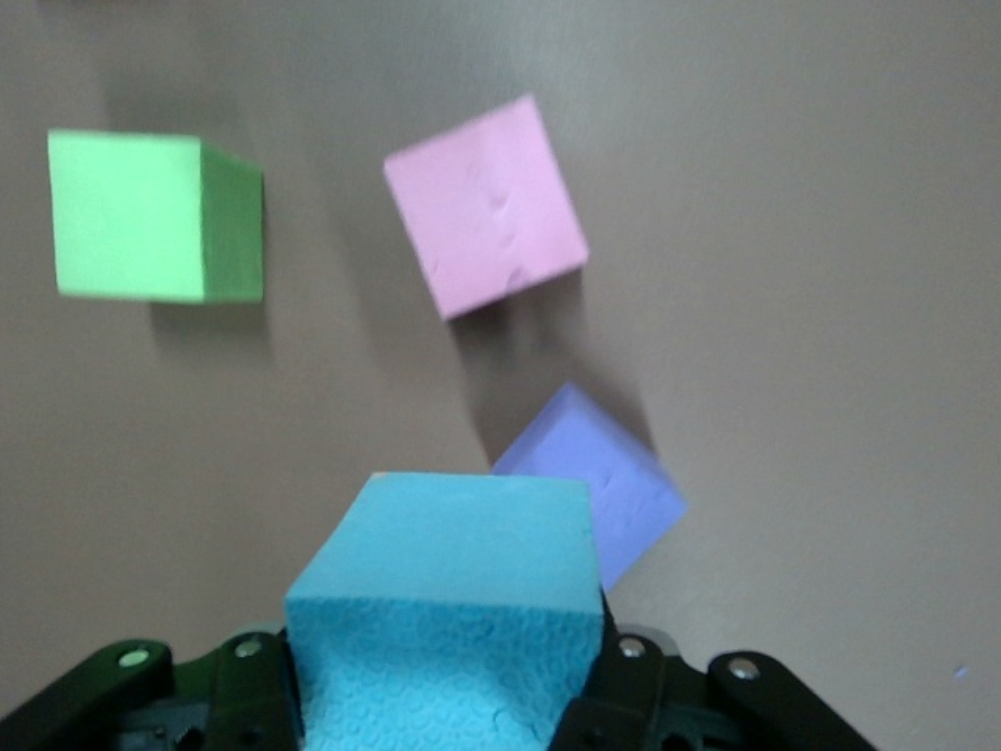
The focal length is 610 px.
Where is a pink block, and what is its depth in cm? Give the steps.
Pixel: (480, 196)
Opposite edges: (455, 129), (519, 290)
Span in the image = sqrt((519 - 455)**2 + (290 - 129)**2) = 173 px
Actual span ~ 6.3 cm
Depth = focal length * actual span / span in the image = 610 * 6.3 / 173 = 22.2 cm
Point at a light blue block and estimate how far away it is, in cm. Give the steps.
Pixel: (446, 618)
Opposite edges: (287, 612), (602, 612)
Span in the image = 602 - 287 = 315 px
Actual span ~ 5.8 cm
Depth = focal length * actual span / span in the image = 610 * 5.8 / 315 = 11.2 cm
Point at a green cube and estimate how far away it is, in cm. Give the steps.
Pixel: (154, 212)
Opposite edges: (155, 135), (155, 299)
Span in the image = 299 - 135 = 164 px
Actual span ~ 6.1 cm
Depth = focal length * actual span / span in the image = 610 * 6.1 / 164 = 22.7 cm
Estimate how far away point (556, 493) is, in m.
0.16
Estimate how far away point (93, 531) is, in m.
0.32
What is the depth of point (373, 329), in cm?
29.3
